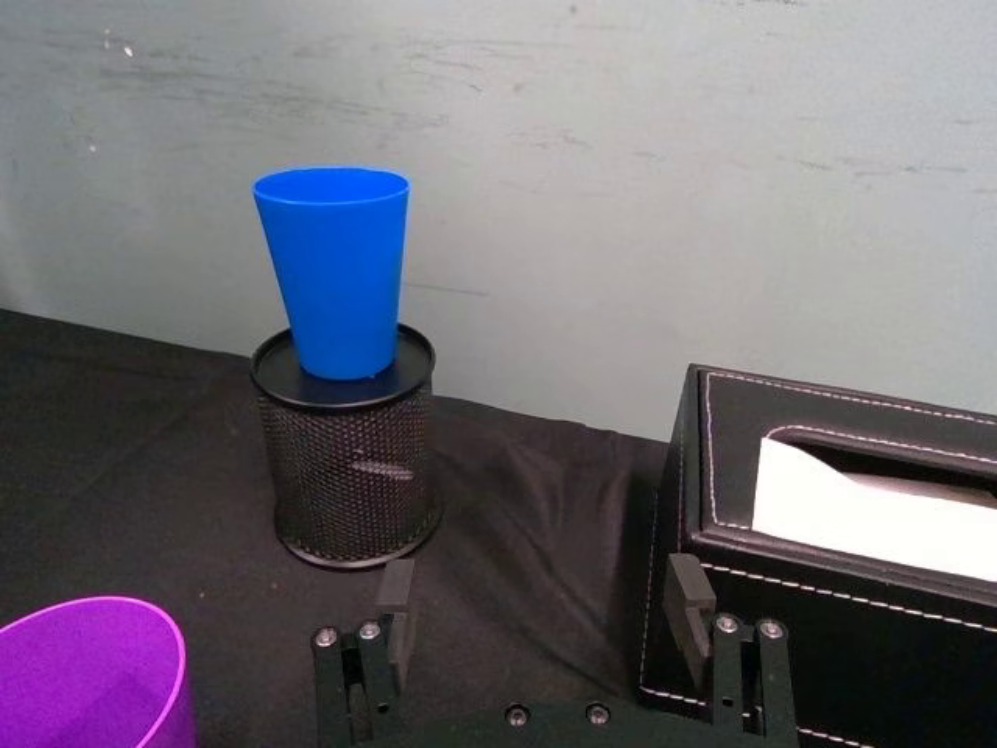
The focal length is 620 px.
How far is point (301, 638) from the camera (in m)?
0.267
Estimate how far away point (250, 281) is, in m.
0.798
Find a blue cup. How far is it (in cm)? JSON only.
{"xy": [334, 218], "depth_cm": 22.8}
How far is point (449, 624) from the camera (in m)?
0.278
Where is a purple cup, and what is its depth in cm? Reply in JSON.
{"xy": [95, 666], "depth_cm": 18.8}
